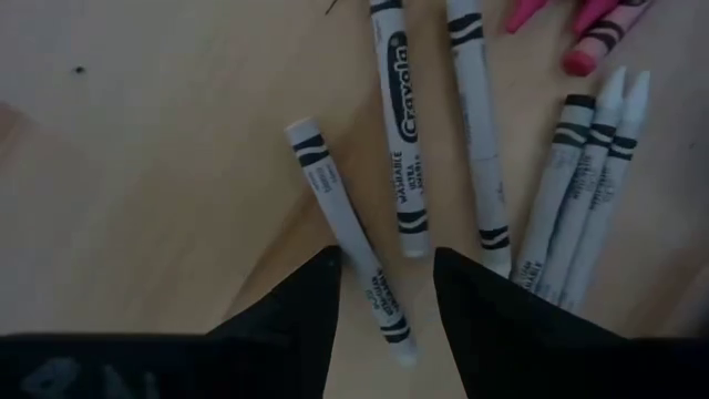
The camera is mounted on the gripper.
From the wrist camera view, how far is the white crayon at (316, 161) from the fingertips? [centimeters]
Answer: 3.8 centimeters
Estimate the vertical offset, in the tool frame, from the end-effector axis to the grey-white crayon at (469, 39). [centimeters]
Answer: 6.4 centimeters up
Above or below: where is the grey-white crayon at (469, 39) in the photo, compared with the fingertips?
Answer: above
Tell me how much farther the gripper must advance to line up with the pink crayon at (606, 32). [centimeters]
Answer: 1.7 centimeters
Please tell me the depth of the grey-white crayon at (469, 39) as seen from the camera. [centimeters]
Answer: 9.6 centimeters
